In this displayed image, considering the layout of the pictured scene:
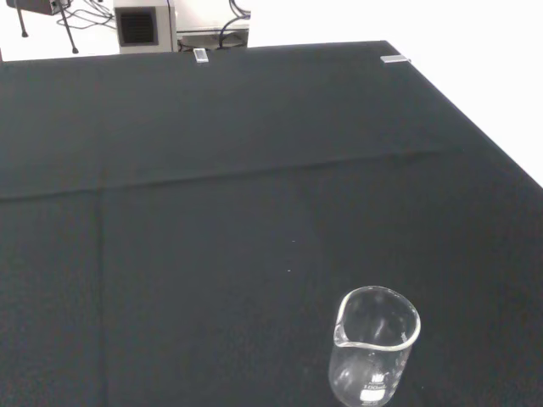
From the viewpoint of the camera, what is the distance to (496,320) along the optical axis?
1.471 ft

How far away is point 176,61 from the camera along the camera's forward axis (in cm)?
80.7

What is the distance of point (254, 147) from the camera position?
0.633 meters

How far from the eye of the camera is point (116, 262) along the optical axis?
473mm

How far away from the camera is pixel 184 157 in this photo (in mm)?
608

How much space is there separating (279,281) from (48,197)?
0.852ft

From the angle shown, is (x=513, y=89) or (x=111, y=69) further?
(x=111, y=69)

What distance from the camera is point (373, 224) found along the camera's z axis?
0.537 m

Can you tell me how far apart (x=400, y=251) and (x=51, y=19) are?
2909mm

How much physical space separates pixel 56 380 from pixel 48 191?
23.2 centimetres

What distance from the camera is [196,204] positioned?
21.39 inches

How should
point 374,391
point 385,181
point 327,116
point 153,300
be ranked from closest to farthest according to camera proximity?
1. point 374,391
2. point 153,300
3. point 385,181
4. point 327,116

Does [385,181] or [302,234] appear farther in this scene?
[385,181]

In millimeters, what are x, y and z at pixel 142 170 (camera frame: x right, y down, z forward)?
(-148, -38, 583)

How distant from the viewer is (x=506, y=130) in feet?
2.197

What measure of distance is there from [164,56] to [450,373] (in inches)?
24.87

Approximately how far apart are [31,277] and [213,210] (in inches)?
7.03

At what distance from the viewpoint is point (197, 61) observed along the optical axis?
81.1 centimetres

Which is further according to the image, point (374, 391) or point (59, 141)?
point (59, 141)

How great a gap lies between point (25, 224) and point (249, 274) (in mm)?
225

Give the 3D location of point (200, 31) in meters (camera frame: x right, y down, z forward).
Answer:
(-0.338, -0.800, 2.410)

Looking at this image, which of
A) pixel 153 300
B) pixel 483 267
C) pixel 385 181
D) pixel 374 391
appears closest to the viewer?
pixel 374 391

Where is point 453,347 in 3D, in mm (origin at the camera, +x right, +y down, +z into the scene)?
(145, 116, 423)
